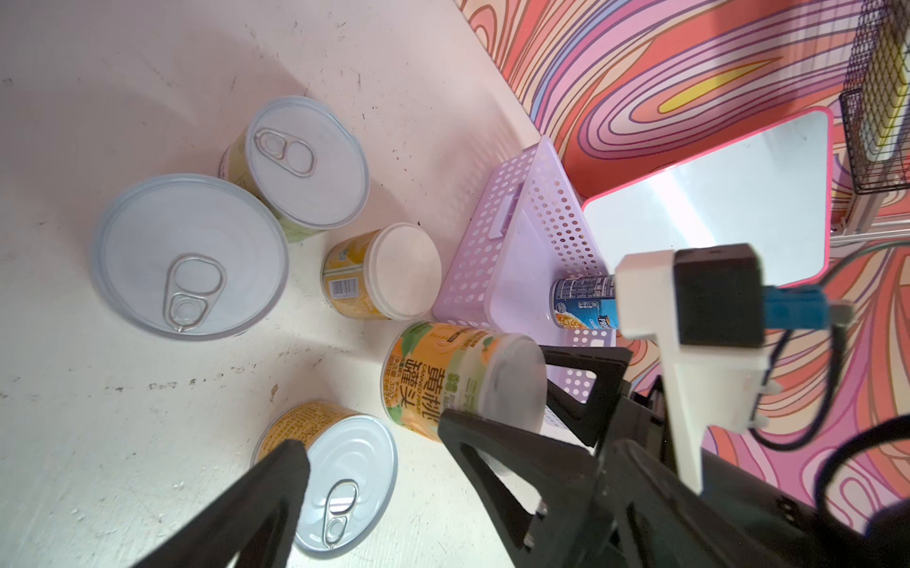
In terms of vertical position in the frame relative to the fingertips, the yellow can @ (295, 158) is further up.
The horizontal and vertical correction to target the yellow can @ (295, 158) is 94 mm left and 63 mm up.
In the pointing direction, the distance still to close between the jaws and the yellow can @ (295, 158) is 135 mm.
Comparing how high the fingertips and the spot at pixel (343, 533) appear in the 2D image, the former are higher.
